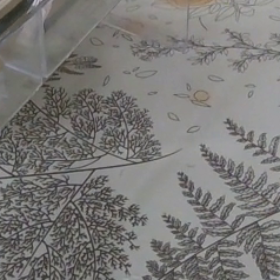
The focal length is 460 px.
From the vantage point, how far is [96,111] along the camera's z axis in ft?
0.740

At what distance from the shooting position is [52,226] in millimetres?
190

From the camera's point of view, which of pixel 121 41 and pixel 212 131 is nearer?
pixel 212 131

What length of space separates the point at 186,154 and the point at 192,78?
0.048 m

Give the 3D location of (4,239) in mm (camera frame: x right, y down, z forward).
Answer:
(-53, 39, 187)

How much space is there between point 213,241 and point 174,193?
2.6cm

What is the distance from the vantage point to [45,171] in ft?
0.674

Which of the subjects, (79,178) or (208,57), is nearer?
(79,178)

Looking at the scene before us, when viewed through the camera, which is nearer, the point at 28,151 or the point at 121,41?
the point at 28,151

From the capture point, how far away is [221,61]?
24.2 centimetres

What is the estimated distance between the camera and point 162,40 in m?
0.255

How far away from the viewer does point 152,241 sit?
0.184 metres

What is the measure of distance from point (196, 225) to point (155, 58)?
0.099 metres

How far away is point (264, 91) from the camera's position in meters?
0.228

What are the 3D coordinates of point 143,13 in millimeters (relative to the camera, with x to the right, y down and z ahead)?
(3, -76, 270)

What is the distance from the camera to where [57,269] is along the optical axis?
0.179 metres

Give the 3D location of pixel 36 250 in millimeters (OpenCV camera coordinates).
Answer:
(-40, 42, 184)

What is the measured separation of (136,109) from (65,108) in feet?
0.114

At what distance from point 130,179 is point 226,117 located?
0.186 feet

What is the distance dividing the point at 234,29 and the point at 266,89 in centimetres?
4.9

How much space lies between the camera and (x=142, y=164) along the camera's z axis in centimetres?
20.6
